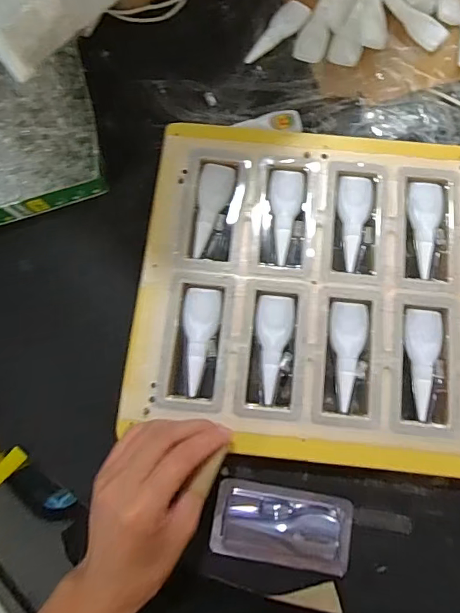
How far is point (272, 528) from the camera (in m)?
0.36
